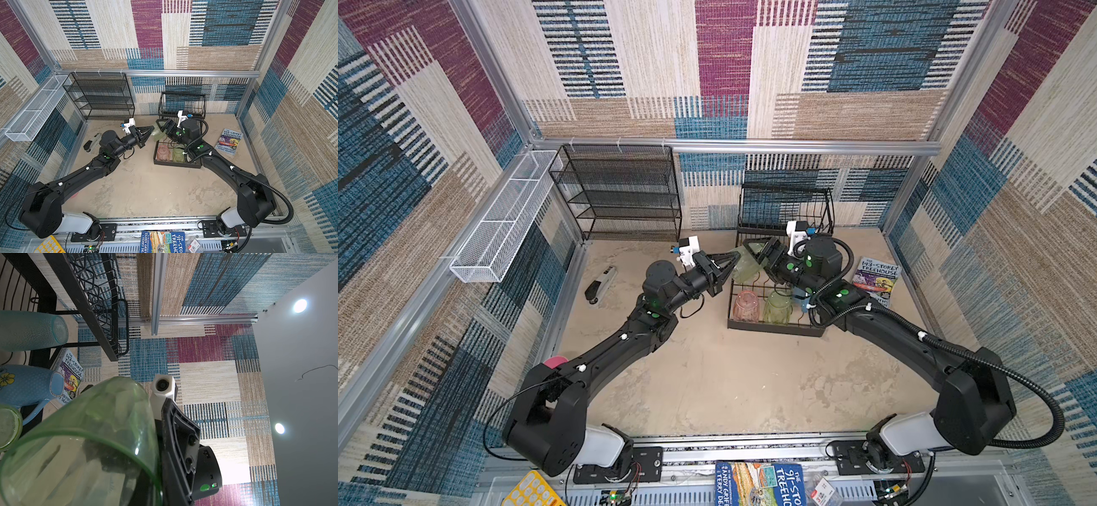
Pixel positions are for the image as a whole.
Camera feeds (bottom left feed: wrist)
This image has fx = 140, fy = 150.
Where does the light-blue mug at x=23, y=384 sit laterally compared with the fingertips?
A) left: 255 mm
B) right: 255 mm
A) left: 255 mm
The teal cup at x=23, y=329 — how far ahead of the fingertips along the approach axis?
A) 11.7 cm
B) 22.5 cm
B) 22.5 cm
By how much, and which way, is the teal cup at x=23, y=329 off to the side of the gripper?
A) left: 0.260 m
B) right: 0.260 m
A) left: 0.260 m
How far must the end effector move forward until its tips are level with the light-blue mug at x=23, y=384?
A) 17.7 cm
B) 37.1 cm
A) 17.7 cm
